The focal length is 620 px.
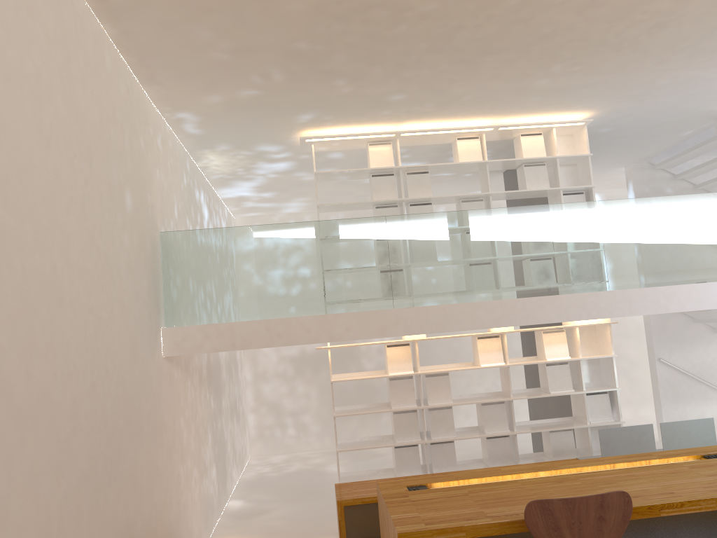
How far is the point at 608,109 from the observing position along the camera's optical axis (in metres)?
6.27

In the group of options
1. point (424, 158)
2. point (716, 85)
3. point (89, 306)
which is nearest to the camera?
point (89, 306)

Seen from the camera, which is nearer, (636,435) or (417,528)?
(417,528)

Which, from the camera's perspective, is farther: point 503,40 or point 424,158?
point 424,158

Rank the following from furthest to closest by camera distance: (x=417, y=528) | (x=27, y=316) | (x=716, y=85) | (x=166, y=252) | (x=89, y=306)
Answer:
(x=716, y=85), (x=166, y=252), (x=89, y=306), (x=27, y=316), (x=417, y=528)

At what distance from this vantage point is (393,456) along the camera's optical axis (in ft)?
20.2

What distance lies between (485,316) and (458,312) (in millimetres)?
223

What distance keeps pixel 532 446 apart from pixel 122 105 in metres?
7.26

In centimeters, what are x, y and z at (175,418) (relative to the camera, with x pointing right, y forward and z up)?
(-148, 503, -121)

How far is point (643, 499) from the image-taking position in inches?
92.4

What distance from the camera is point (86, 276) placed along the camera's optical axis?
327 cm

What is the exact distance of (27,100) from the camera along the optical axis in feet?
8.93

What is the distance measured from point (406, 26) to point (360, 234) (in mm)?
1632

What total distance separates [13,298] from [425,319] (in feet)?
10.3

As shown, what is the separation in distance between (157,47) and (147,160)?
0.90m

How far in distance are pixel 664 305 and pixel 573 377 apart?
1.59 m

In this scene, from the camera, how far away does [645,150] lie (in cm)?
811

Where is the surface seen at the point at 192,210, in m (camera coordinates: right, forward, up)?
(-1.74, 6.50, 0.61)

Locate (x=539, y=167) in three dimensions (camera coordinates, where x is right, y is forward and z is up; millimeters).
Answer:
(1887, 6473, 1055)

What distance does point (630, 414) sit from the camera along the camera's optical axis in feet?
34.2

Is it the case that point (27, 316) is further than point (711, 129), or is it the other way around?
point (711, 129)

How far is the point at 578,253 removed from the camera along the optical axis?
519cm

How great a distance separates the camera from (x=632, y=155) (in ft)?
27.2
